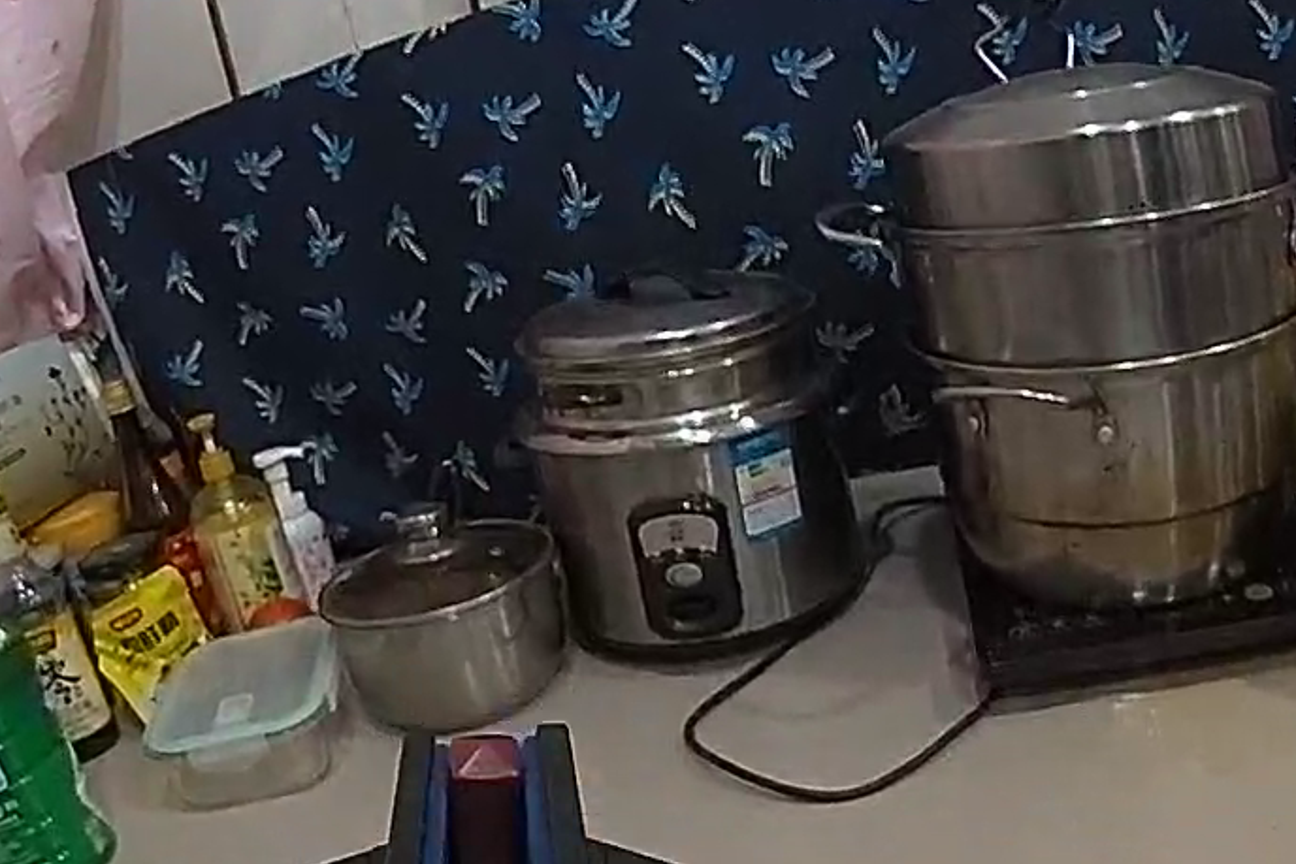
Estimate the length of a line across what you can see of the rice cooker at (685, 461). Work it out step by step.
Physical size ≈ 21.8 cm
Opposite edges: (540, 488), (831, 436)
Apparent size = √((831 - 540)² + (488 - 436)²) = 296 px
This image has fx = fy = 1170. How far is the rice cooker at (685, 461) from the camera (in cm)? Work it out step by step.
Depth = focal length × physical size / apparent size = 1170 × 21.8 / 296 = 86.2 cm
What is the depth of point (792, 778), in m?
0.695
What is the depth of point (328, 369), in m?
1.205
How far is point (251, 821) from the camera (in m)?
0.808
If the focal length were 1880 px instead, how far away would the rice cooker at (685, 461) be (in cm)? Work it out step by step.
Depth = focal length × physical size / apparent size = 1880 × 21.8 / 296 = 138.5 cm
